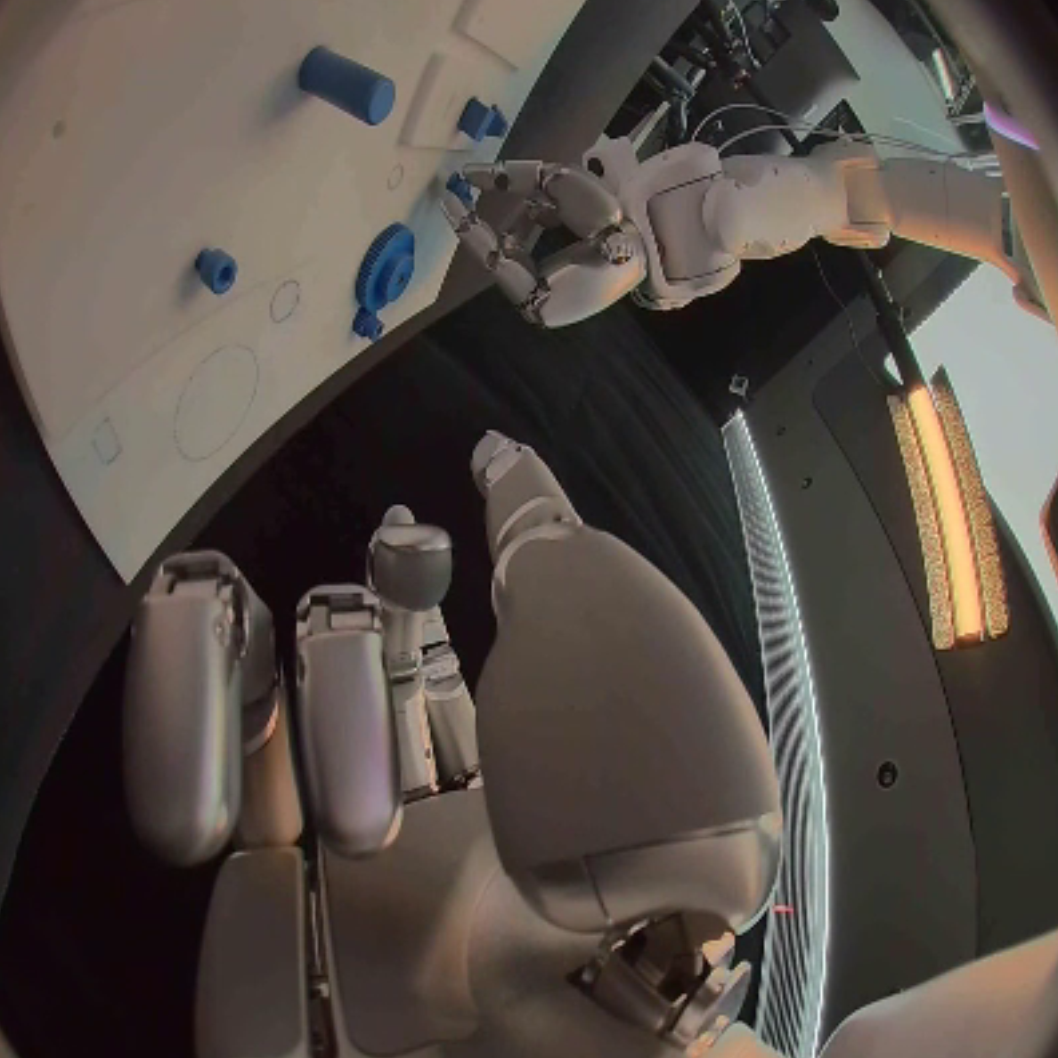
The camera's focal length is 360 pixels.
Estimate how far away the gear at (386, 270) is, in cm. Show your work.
Real span ≈ 7.7 cm
Opposite edges: (359, 335), (405, 227)
Span in pixels = √((405 - 359)² + (335 - 227)²) = 117 px
Depth = focal length · real span / span in pixels = 360 · 7.7 / 117 = 23.7 cm
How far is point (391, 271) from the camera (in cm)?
22.5
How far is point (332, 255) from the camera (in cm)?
17.7
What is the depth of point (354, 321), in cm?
24.9
